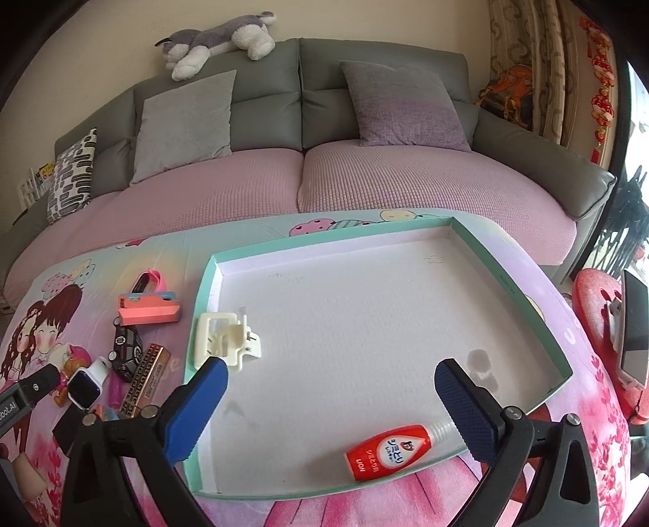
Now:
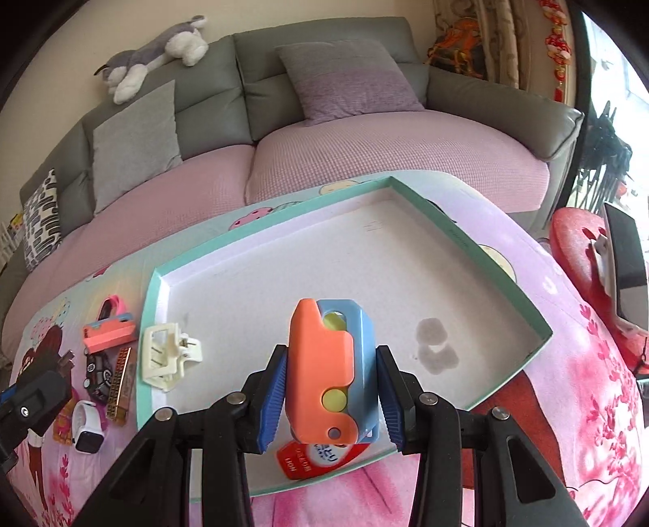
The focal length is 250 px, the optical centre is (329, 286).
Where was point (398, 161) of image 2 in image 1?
[445, 198]
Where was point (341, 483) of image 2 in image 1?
[394, 486]
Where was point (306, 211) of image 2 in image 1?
[374, 233]
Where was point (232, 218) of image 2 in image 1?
[291, 222]
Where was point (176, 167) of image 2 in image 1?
[224, 156]
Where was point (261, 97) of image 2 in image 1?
[318, 107]
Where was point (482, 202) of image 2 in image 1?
[521, 253]
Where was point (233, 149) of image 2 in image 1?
[283, 152]
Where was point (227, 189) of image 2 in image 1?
[280, 191]
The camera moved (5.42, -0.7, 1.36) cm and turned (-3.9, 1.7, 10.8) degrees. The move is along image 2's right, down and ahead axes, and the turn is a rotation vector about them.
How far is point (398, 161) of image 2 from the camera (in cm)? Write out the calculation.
Same point in image 1: (445, 198)
Lens distortion: too large to triangulate
Estimated depth ≈ 40.7 cm
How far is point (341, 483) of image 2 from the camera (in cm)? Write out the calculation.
Same point in image 1: (394, 486)
Lens distortion: too large to triangulate
Estimated depth ≈ 11.6 cm
